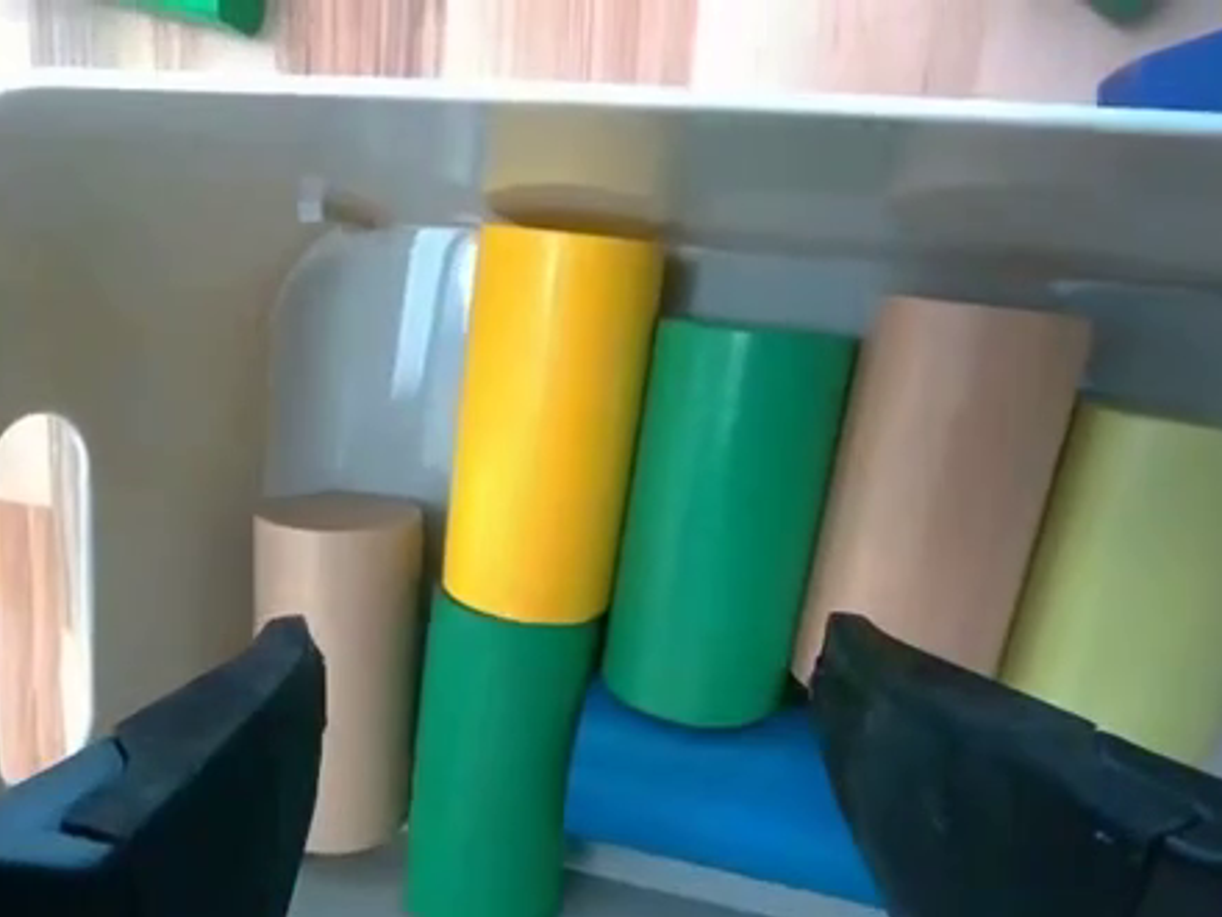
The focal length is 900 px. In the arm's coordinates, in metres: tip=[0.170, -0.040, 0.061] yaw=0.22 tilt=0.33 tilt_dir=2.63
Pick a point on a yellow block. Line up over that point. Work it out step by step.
Yellow block: at (565, 304)
Spot straight below the gripper: (605, 598)
Gap right in the picture ≈ -0.005 m
Gap up in the picture ≈ 0.046 m
Picture right, in the arm's axes = (cos(yaw), sin(yaw)) = (cos(0.22), sin(0.22)) = (0.976, 0.218)
Picture up, in the arm's axes = (-sin(yaw), cos(yaw)) = (-0.218, 0.976)
Move = gap right × picture right + gap up × picture up = -0.005 × (0.976, 0.218) + 0.046 × (-0.218, 0.976) = (-0.015, 0.044) m
Goal = tip + move = (0.170, -0.040) + (-0.015, 0.044) = (0.155, 0.004) m
Distance to move = √((-0.015)² + 0.044²) = 0.046 m
Lined up already (within 0.02 m)? 0.046 ≥ 0.02, so no
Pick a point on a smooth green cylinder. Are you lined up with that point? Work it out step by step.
Smooth green cylinder: at (748, 384)
Spot straight below the gripper: (605, 598)
Gap right in the picture ≈ 0.021 m
Gap up in the picture ≈ 0.034 m
Picture right, in the arm's axes = (cos(yaw), sin(yaw)) = (cos(0.22), sin(0.22)) = (0.976, 0.218)
Picture up, in the arm's axes = (-sin(yaw), cos(yaw)) = (-0.218, 0.976)
Move = gap right × picture right + gap up × picture up = 0.021 × (0.976, 0.218) + 0.034 × (-0.218, 0.976) = (0.013, 0.038) m
Goal = tip + move = (0.170, -0.040) + (0.013, 0.038) = (0.183, -0.002) m
Distance to move = √(0.013² + 0.038²) = 0.040 m
Lined up (within 0.02 m)? 0.040 ≥ 0.02, so no
